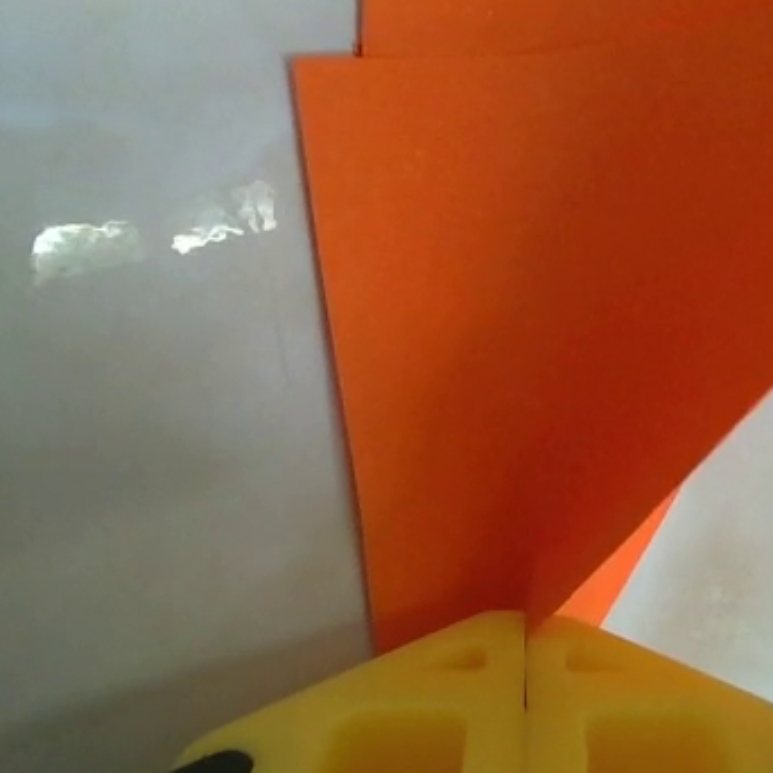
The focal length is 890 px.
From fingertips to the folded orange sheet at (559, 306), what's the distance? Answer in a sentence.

It measures 3.7 cm.

